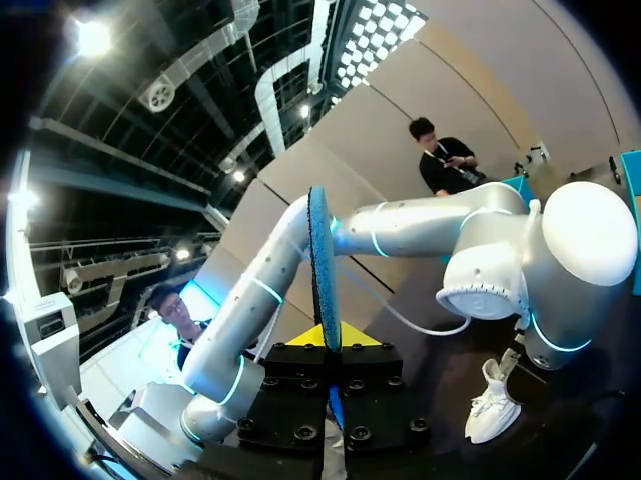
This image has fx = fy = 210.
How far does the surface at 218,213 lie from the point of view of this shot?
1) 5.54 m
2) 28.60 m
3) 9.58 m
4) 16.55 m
1) 5.54 m
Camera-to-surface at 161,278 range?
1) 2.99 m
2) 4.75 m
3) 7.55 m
2) 4.75 m
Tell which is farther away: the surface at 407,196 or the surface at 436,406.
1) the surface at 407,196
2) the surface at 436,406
1) the surface at 407,196
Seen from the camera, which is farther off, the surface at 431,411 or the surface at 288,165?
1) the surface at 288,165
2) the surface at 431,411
1) the surface at 288,165
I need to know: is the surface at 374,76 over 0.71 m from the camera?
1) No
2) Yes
2) Yes
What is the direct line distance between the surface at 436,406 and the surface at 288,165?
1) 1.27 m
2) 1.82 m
2) 1.82 m
